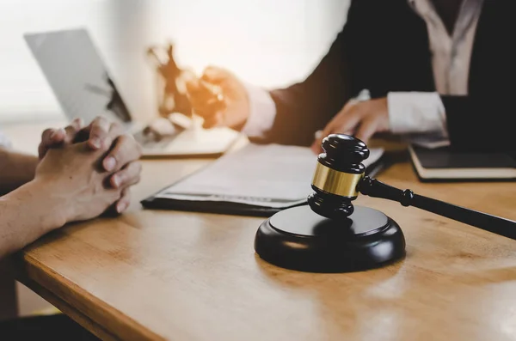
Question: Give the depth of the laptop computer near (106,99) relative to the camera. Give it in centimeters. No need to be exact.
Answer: 122 cm

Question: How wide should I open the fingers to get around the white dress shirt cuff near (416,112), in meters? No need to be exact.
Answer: 0.07 m

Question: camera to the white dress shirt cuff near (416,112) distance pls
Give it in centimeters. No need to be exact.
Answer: 104 cm

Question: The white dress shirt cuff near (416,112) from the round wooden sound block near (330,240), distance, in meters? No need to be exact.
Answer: 0.36 m

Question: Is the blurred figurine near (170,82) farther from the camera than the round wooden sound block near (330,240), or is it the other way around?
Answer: the blurred figurine

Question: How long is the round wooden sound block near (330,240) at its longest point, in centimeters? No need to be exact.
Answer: 12 cm

